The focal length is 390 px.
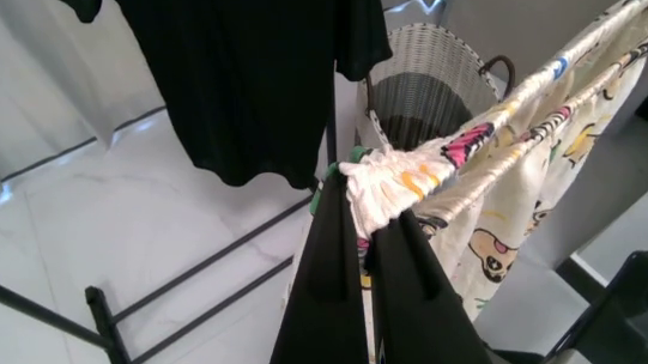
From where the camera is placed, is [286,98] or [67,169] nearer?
[286,98]

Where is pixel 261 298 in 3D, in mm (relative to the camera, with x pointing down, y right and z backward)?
(320, -170, -1051)

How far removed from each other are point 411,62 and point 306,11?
679 mm

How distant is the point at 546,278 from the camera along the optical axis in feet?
3.502

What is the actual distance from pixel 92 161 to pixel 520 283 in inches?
57.08

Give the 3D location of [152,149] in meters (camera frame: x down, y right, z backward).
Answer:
(-0.119, -0.620, -1.402)

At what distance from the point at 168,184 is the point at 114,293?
0.386m

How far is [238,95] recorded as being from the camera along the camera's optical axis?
0.681m

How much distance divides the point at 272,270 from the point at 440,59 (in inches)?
29.55

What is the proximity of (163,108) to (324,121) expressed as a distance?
1.040m

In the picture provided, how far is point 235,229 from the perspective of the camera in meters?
1.188

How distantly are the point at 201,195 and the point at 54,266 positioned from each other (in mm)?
472

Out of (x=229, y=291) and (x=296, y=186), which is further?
(x=229, y=291)

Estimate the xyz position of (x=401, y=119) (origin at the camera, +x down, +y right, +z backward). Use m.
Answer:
(-0.199, 0.248, -1.240)

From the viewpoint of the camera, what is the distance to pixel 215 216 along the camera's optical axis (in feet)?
4.001

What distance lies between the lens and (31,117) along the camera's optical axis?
127.6cm

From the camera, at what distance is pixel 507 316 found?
1.008 meters

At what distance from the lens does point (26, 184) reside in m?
1.323

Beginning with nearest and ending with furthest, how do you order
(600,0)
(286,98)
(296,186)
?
(286,98)
(296,186)
(600,0)

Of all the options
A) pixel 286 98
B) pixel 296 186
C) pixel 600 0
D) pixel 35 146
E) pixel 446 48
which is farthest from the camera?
pixel 35 146

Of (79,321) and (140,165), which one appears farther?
(140,165)

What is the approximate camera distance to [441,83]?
1107 mm

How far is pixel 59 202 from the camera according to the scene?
1.275 meters
